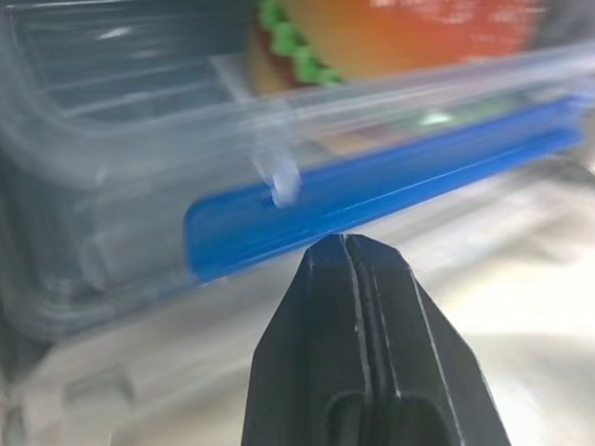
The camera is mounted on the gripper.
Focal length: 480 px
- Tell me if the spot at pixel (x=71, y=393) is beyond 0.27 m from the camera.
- no
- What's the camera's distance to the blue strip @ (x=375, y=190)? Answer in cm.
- 13.1 cm
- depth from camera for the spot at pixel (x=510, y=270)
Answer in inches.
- 8.6 in
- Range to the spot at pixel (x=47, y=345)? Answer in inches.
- 5.1 in
